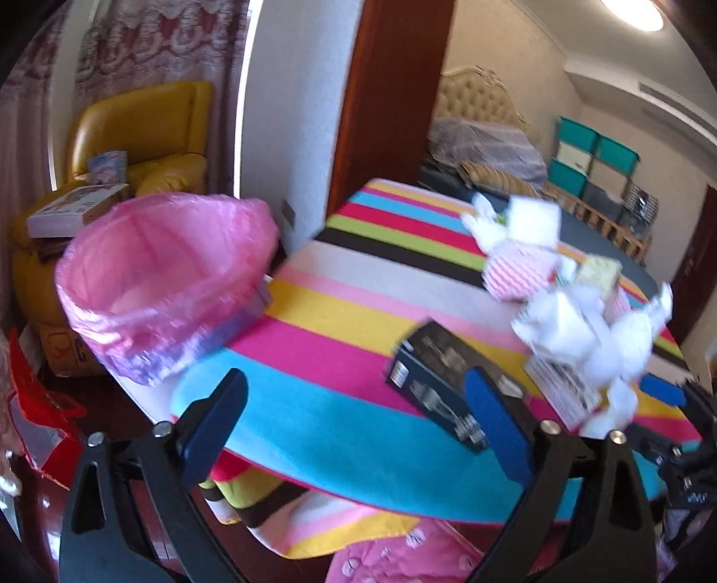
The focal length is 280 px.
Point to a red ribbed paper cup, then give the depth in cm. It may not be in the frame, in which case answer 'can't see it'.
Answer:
can't see it
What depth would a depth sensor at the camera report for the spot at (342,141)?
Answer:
about 65.3 centimetres
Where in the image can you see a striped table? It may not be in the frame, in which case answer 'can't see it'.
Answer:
(341,323)
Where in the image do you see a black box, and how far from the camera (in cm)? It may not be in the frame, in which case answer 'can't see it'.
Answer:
(444,386), 14.1 centimetres
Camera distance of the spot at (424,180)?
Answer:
about 158.2 centimetres
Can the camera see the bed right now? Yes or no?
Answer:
yes
